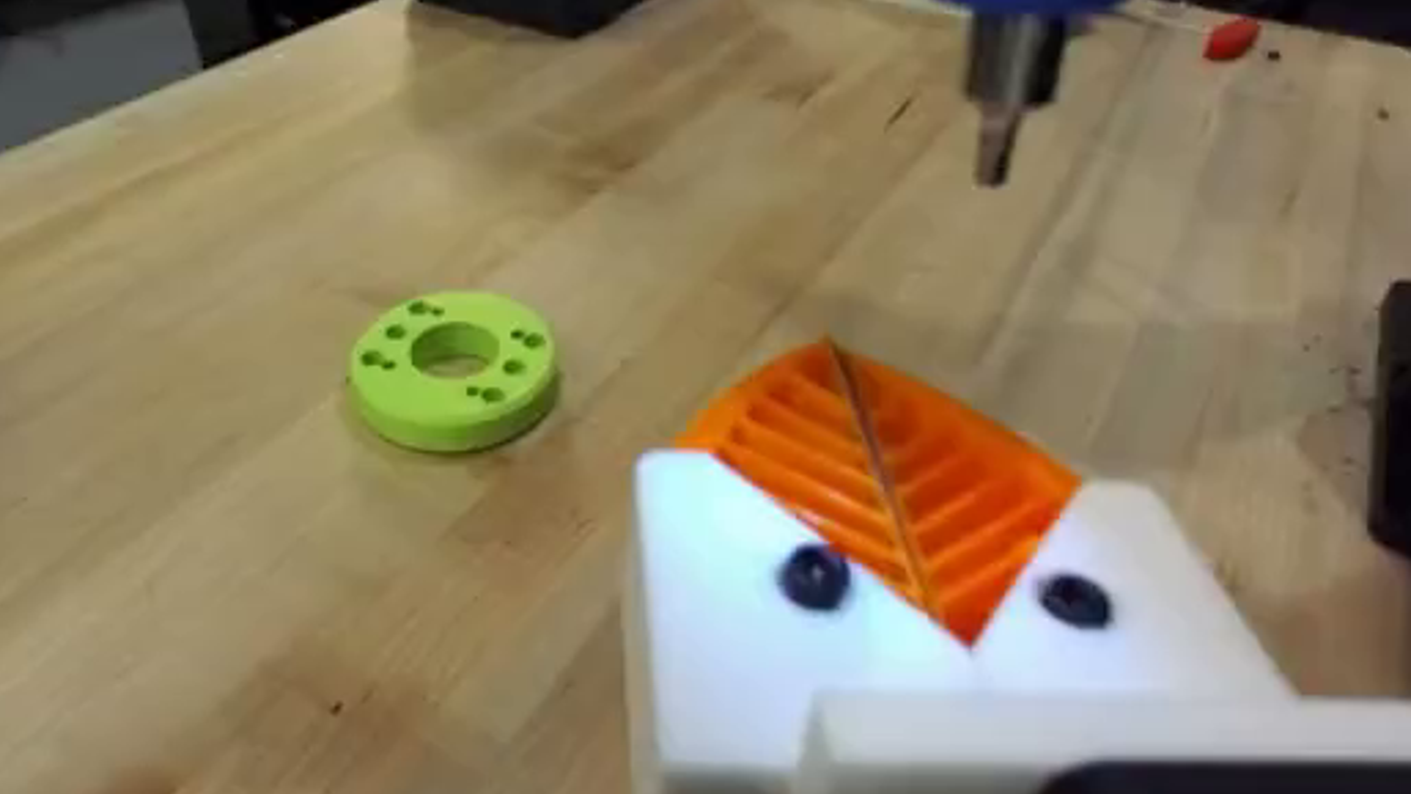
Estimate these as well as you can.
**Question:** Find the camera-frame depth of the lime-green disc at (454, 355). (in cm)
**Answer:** 44.7 cm.

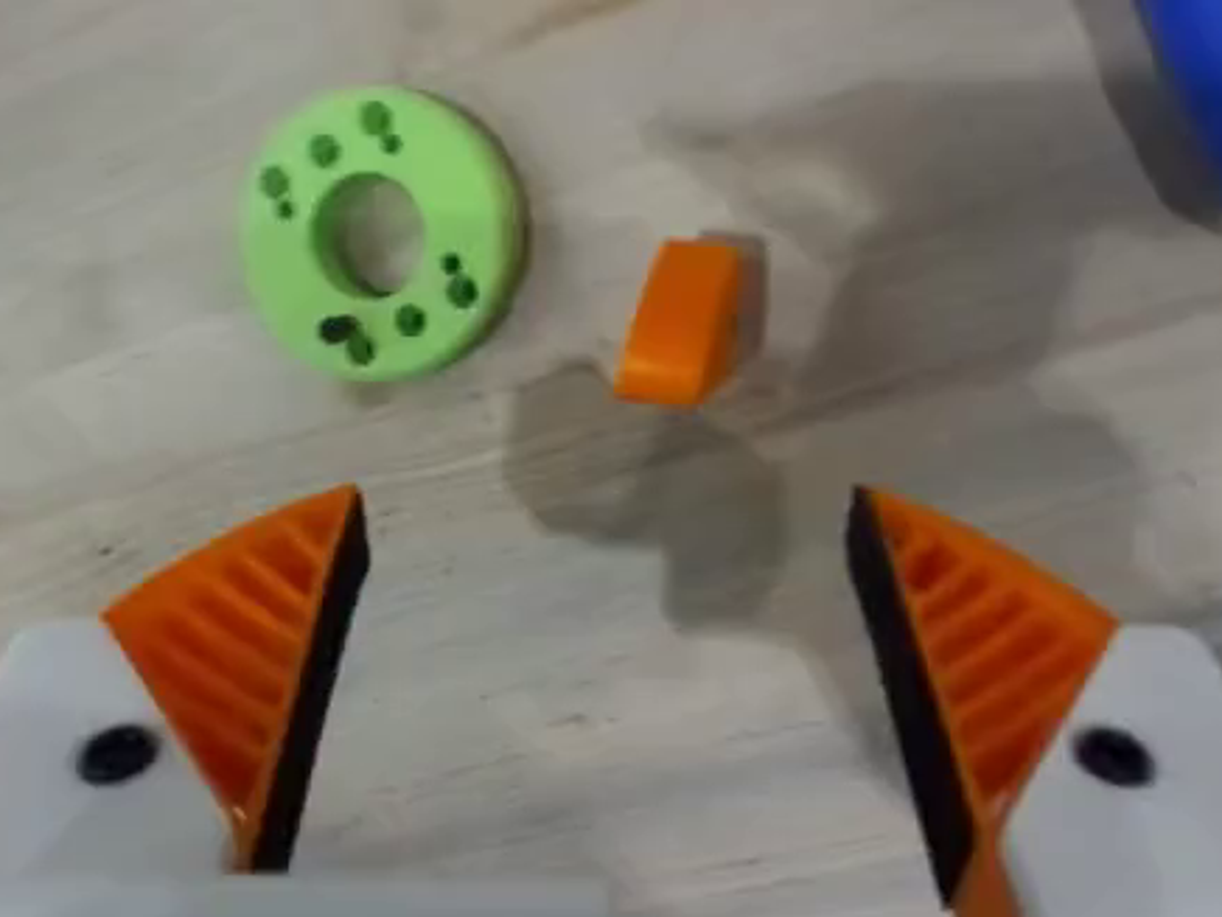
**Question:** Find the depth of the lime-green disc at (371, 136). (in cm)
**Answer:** 31.0 cm.

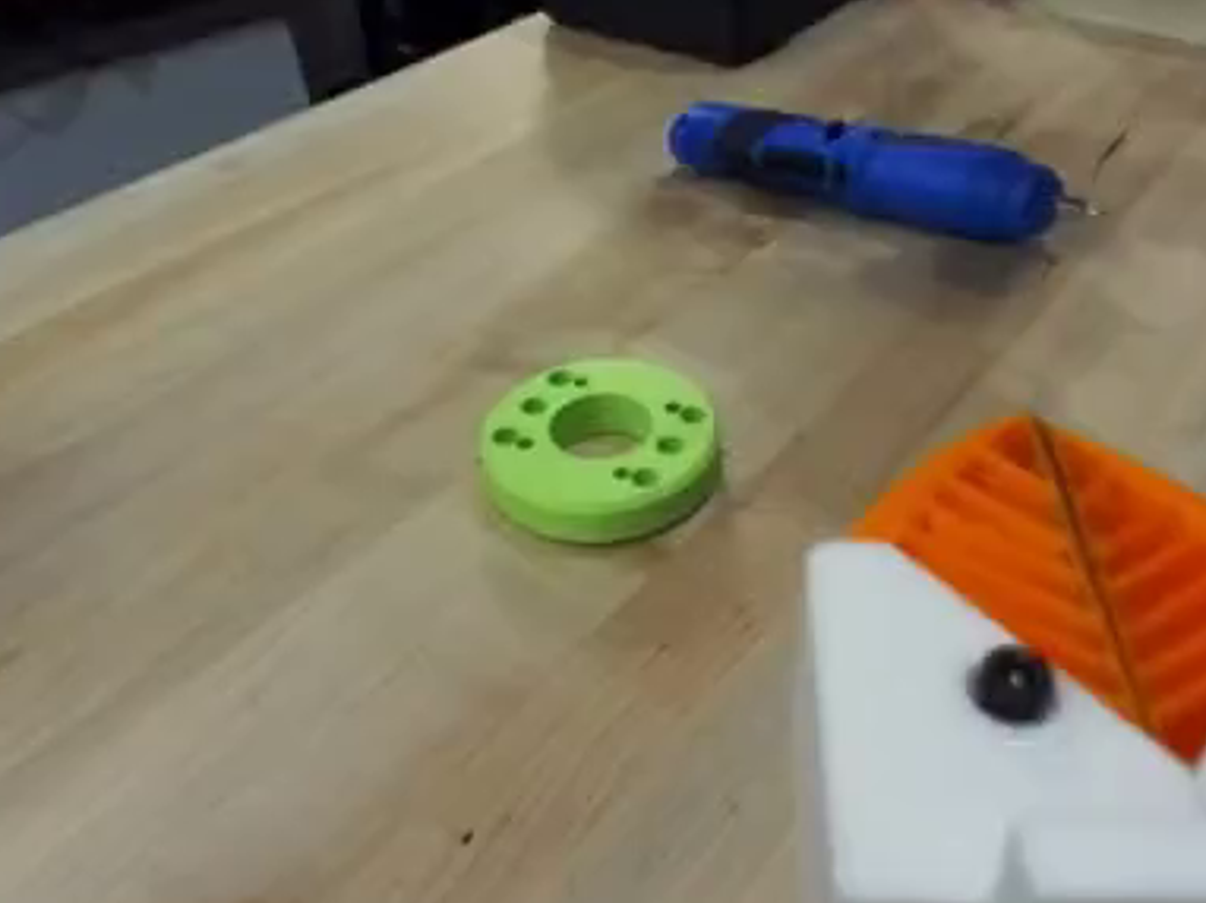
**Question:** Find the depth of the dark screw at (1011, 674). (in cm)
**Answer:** 13.5 cm.

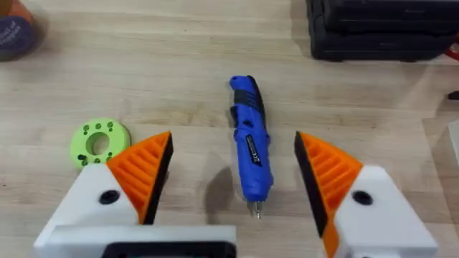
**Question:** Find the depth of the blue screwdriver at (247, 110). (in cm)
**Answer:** 41.1 cm.

